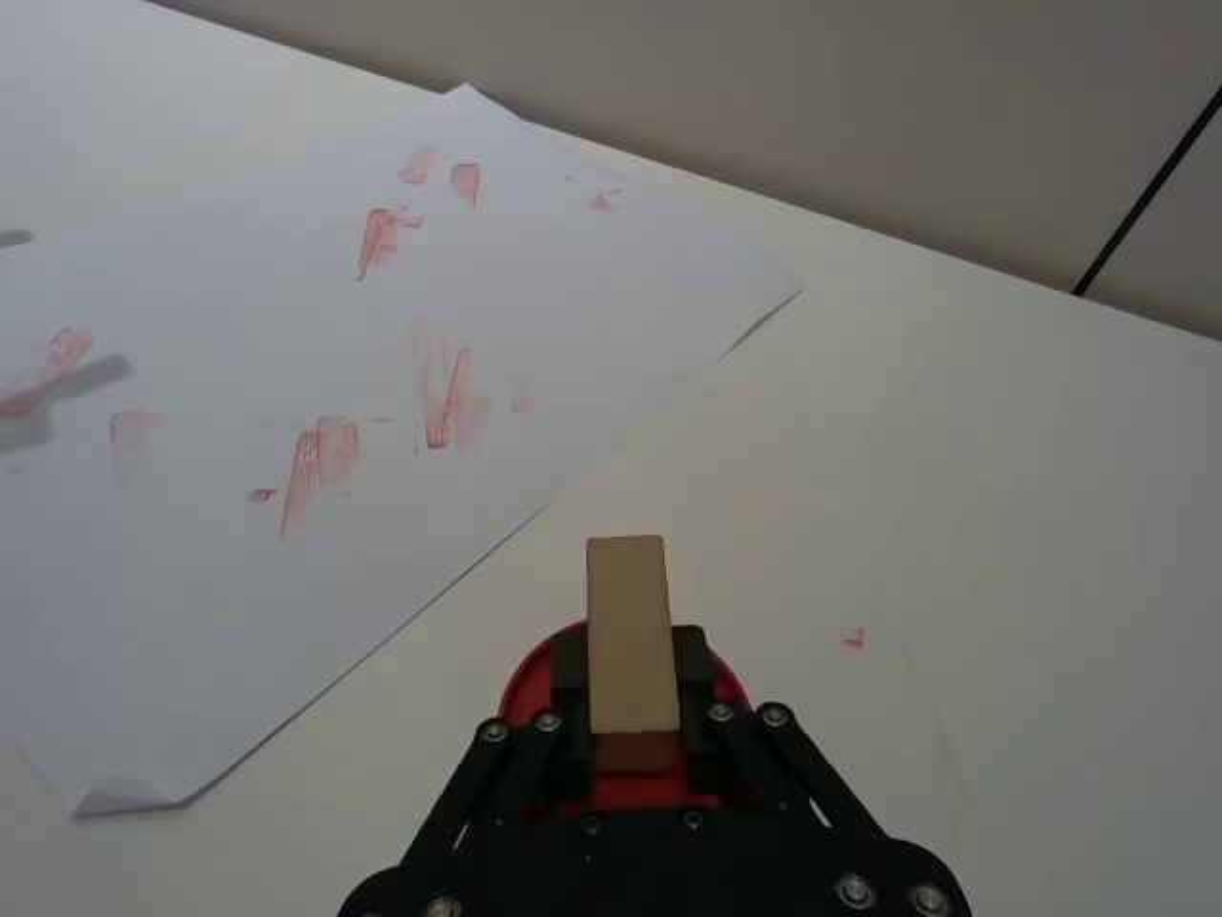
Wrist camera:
**Camera distance of the block at (629, 633)?**
Somewhere near 15.9 centimetres.

**Need the block at (629, 633)'s length.**
Around 4.9 centimetres, longest side.

**For a two-finger grasp, how wide is the block at (629, 633)?**
It measures about 1.7 centimetres.

